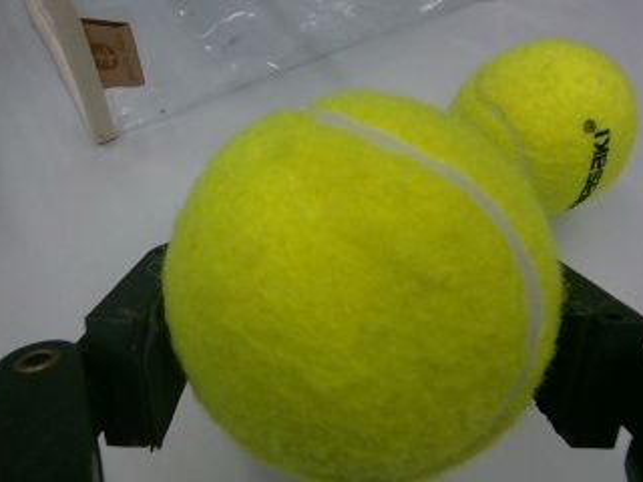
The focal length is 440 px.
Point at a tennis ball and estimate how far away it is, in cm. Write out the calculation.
Location: (547, 99)
Opposite edges: (501, 54), (618, 175)
Size in pixels = sqrt((618 - 501)^2 + (175 - 54)^2) = 168 px
Actual size: about 5.9 cm
Distance from the camera = focal length * actual size / size in pixels = 440 * 5.9 / 168 = 15.5 cm
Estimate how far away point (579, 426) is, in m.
0.073
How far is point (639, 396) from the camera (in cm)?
6.8
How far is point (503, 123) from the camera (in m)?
0.148
